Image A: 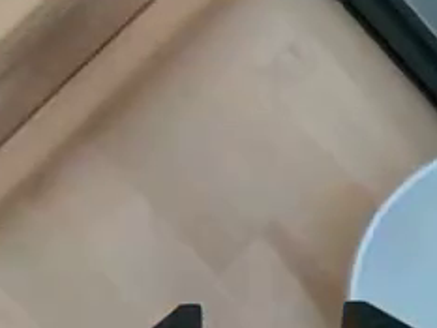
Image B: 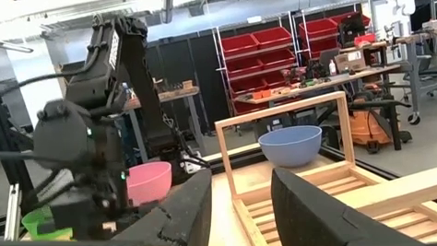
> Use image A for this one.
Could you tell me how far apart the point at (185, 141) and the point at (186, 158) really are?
~1.0 cm
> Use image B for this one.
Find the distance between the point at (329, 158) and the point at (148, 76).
~45.9 cm
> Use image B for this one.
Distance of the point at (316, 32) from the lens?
~431.6 cm
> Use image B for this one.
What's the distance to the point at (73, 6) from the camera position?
~429.3 cm
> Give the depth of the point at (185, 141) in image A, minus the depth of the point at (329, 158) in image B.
-35.2 cm
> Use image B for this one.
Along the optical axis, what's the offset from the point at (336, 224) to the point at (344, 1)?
~493.8 cm
